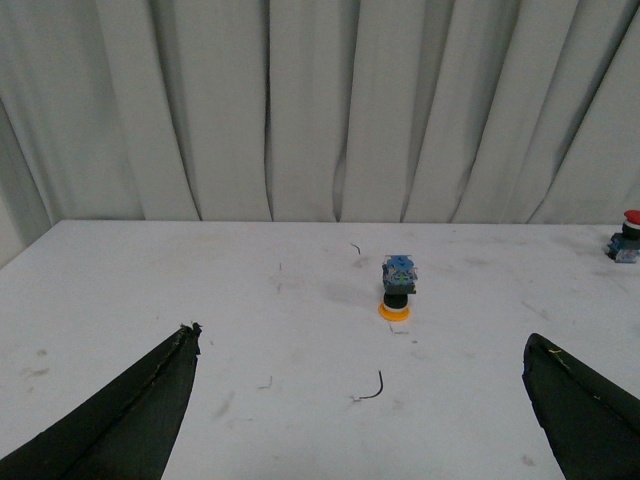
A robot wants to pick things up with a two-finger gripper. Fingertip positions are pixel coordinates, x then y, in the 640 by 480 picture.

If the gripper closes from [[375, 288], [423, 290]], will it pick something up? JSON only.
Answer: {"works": true}

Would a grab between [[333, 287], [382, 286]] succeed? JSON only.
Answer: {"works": false, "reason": "finger_hits_object"}

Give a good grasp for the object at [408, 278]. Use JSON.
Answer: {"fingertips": [[373, 284], [421, 283]]}

